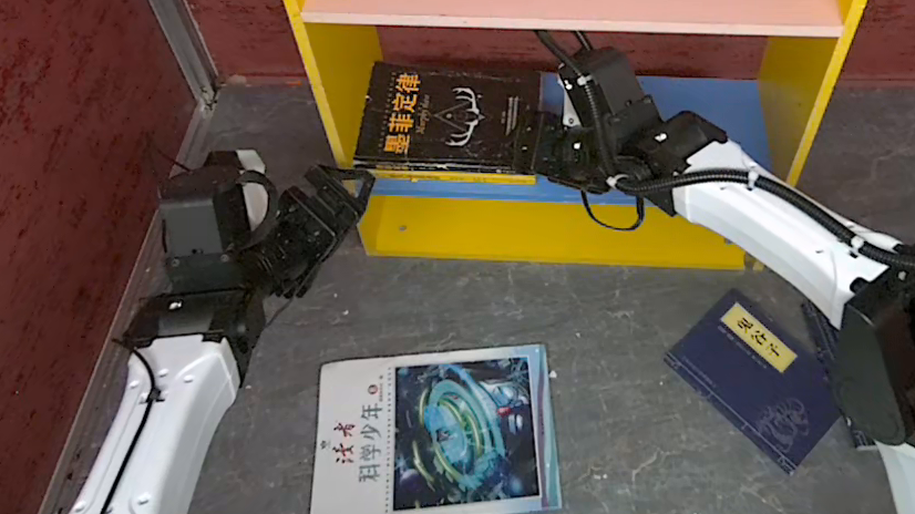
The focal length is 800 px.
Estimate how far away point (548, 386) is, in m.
0.925
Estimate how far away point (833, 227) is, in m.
0.585
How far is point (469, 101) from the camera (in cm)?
98.2
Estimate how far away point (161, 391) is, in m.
0.522
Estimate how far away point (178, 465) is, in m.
0.489
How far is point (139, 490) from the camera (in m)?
0.459
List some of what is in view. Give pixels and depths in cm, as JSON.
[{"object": "navy book with dragon", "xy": [787, 425], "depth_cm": 89.9}]
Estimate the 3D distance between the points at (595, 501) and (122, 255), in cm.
68.6
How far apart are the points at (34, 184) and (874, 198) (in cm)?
104.3
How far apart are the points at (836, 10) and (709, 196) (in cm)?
23.6
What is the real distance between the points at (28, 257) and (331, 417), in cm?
36.7
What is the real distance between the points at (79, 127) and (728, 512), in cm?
85.8
